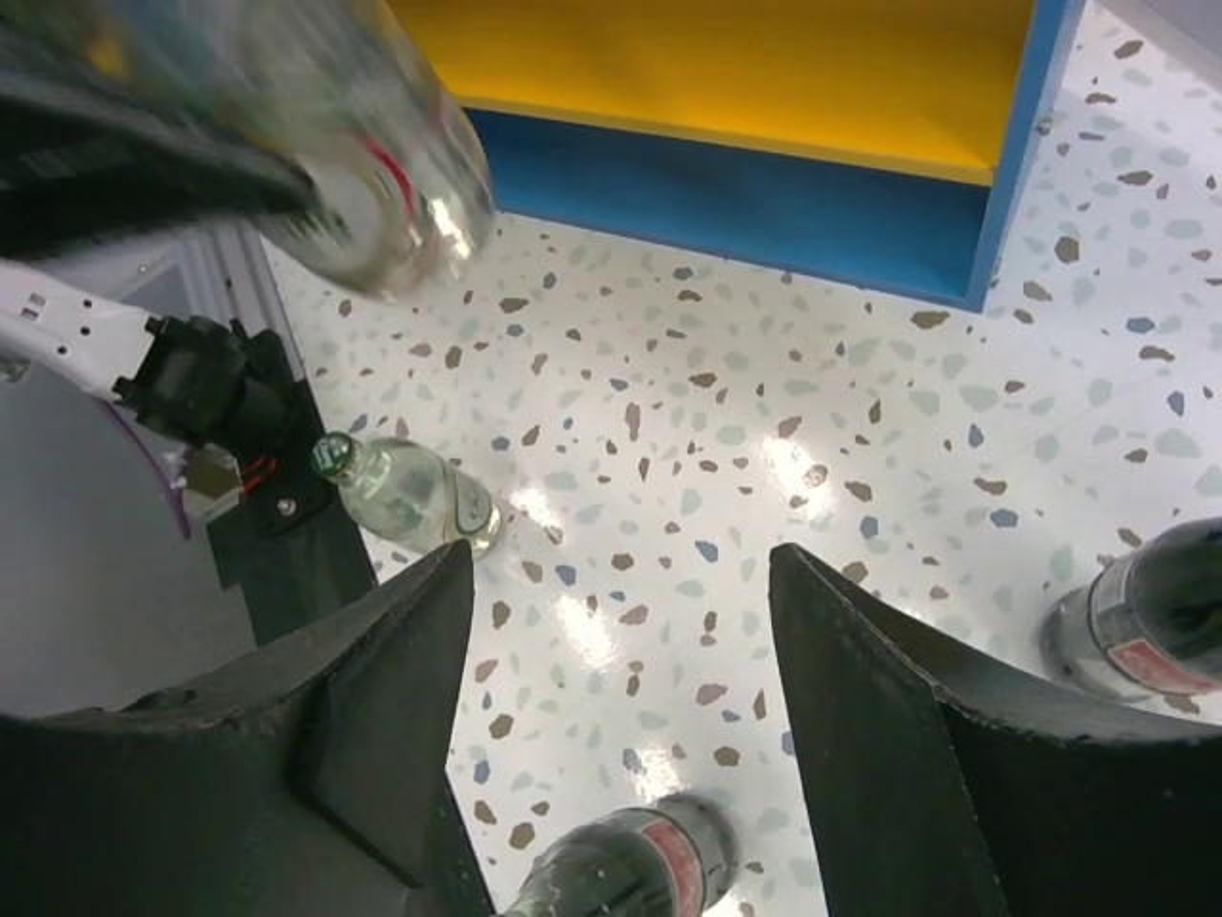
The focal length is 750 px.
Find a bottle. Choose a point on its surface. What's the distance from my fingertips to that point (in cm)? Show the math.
Where the fingertips would meet: pixel (618, 560), depth ≈ 14.9 cm
Bottle: pixel (401, 491), depth ≈ 45.3 cm
Forward = object depth - fingertip depth = 45.3 - 14.9 = 30.4 cm
Right of the fingertips ≈ -13.4 cm
Down from the fingertips ≈ -0.5 cm
Distance = √(forward² + right² + down²) = √(30.4² + (-13.4)² + (-0.5)²) = 33.2 cm
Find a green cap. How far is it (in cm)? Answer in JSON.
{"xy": [333, 453], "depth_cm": 42.1}
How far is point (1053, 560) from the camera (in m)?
0.452
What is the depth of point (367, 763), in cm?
9.0
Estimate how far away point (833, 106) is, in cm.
43.2
